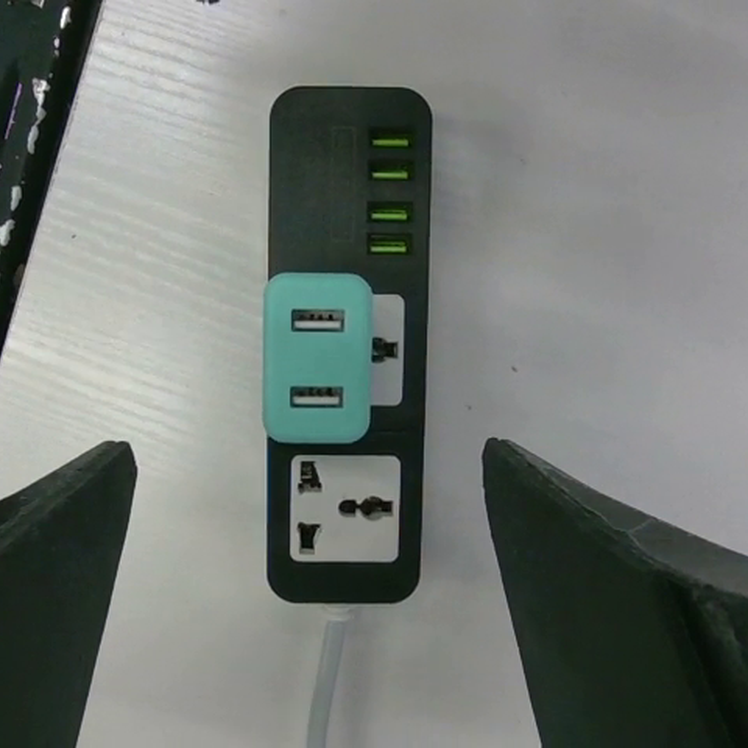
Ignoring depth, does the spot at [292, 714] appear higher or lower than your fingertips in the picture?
lower
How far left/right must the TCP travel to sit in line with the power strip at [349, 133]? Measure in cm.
right: 1.3
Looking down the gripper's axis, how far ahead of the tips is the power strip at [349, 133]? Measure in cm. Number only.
9.9
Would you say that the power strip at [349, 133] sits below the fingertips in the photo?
no
